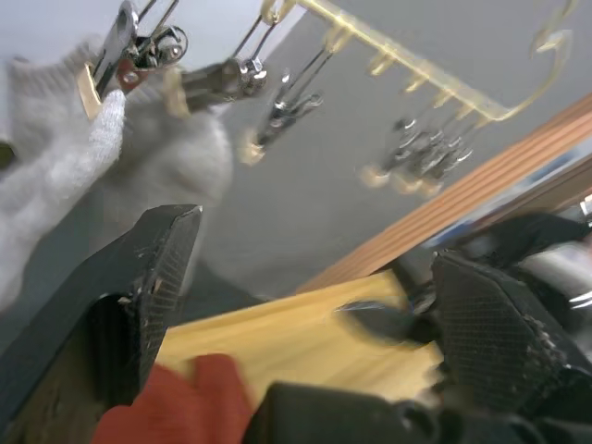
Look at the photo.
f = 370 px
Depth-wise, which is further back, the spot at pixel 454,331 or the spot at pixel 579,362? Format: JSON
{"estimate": "spot at pixel 454,331"}

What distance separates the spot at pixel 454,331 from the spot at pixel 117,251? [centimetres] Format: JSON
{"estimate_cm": 7.8}

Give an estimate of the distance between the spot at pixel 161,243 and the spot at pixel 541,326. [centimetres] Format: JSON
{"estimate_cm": 7.4}

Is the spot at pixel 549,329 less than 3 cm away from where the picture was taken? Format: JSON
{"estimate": false}

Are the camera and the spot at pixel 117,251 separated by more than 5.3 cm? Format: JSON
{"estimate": true}

